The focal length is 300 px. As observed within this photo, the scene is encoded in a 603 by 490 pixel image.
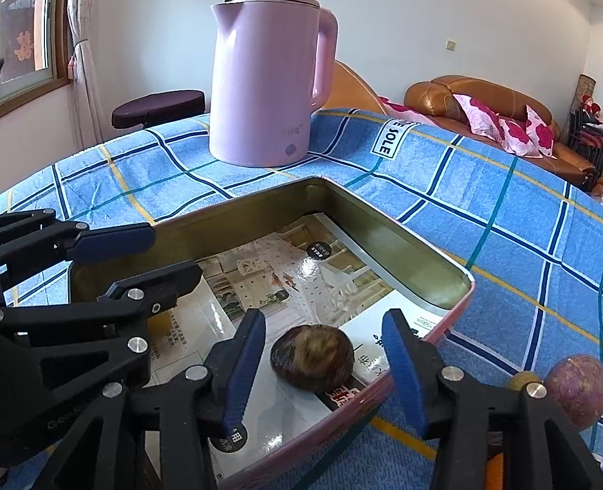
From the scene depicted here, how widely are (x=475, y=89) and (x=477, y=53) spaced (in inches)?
18.85

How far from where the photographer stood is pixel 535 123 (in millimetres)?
1972

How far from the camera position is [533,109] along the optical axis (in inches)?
82.04

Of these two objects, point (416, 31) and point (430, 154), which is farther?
point (416, 31)

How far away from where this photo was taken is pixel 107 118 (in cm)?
166.6

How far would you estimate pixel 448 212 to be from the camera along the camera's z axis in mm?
290

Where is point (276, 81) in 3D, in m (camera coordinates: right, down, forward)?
(-0.030, -0.183, 0.297)

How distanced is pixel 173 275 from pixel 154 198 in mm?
195

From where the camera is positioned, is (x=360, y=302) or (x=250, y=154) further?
(x=250, y=154)

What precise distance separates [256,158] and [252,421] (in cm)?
29.1

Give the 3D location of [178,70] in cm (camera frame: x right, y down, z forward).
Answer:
(-88.0, -120.2, 167.6)

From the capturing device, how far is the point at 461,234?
0.260 metres

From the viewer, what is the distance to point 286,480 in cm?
10.6

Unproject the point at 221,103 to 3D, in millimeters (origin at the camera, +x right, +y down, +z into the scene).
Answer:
(-100, -170, 322)

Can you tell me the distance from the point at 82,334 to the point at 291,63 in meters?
0.321

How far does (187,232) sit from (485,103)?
2.691 m

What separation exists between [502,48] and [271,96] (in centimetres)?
309.5

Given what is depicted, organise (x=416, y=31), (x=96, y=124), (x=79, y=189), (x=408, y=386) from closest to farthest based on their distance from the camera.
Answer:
(x=408, y=386), (x=79, y=189), (x=96, y=124), (x=416, y=31)

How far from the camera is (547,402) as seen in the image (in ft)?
0.160

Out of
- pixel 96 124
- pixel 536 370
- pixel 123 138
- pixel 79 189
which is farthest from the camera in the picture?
pixel 96 124

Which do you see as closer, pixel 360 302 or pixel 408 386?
pixel 408 386

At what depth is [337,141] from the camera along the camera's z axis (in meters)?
0.397

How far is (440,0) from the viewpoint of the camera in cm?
162.6
